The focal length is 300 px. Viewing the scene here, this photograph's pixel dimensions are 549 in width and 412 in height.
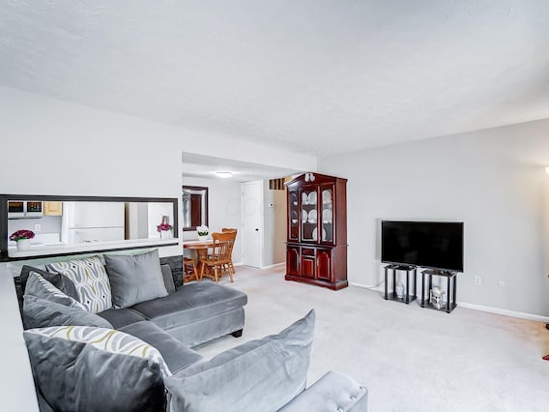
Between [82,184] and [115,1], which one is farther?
[82,184]

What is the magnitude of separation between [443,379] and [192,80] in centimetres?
309

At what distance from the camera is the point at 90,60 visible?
2.11 m

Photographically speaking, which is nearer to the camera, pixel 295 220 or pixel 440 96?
pixel 440 96

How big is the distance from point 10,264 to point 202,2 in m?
2.72

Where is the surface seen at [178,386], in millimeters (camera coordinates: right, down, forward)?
(-248, 467, 781)

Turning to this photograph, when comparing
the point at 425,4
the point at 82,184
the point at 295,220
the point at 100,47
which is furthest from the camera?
the point at 295,220

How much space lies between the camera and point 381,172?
15.9ft

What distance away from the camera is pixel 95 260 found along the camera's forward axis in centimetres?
281

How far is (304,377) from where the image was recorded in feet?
3.64

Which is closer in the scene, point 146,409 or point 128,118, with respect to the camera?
point 146,409

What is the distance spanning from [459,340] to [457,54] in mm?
2656

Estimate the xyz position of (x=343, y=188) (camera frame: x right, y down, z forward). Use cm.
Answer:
(124, -32, 525)

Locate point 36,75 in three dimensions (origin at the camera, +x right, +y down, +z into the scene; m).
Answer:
(-1.85, -1.01, 2.39)

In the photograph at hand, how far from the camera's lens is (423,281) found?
13.3ft

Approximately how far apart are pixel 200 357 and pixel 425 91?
2.71 meters

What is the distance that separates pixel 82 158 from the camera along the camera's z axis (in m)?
3.04

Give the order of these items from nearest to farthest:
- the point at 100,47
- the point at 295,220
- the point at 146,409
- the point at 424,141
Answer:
1. the point at 146,409
2. the point at 100,47
3. the point at 424,141
4. the point at 295,220

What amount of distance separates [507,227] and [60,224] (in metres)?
5.10

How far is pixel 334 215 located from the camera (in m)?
5.07

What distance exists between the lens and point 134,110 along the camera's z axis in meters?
3.15

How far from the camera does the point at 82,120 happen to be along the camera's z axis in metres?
3.03

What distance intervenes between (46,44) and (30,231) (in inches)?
68.5
